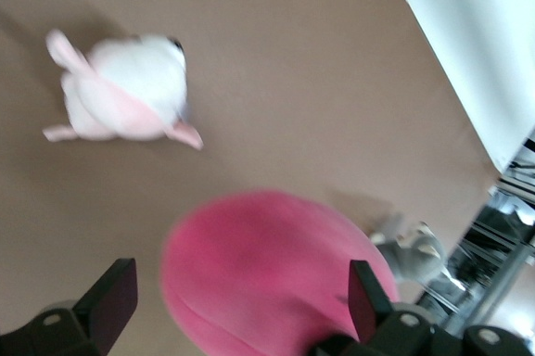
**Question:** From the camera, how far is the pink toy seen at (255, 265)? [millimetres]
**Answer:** about 197 millimetres

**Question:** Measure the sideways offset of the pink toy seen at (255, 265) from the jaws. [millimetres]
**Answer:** 5 millimetres right

